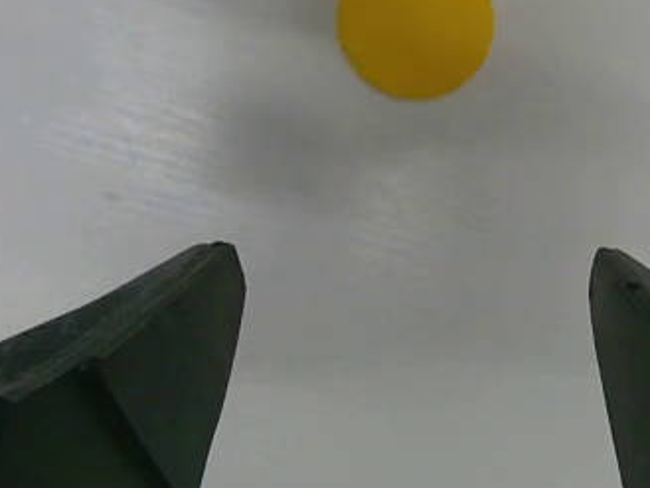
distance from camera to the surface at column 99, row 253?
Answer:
Looks like 22.8 cm.
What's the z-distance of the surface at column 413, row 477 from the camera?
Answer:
I'd estimate 25.8 cm.
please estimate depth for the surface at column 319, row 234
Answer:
Maybe 22.4 cm.
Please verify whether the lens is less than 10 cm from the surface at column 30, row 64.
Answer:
No
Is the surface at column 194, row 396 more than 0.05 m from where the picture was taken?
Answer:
Yes
